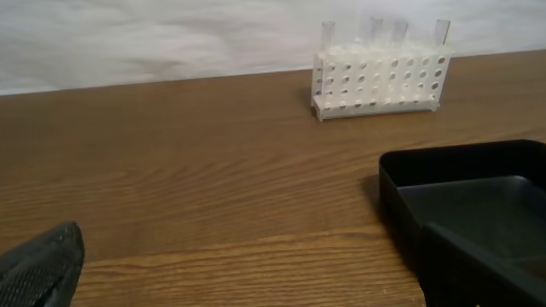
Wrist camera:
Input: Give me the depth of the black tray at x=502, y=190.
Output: About 34.8 centimetres.
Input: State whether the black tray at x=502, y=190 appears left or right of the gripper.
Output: Right.
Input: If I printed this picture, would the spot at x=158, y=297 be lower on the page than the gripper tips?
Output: Yes.
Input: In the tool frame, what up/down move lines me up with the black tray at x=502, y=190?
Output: Down by 14.7 centimetres.
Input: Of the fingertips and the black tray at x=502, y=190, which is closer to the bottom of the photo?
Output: The fingertips.
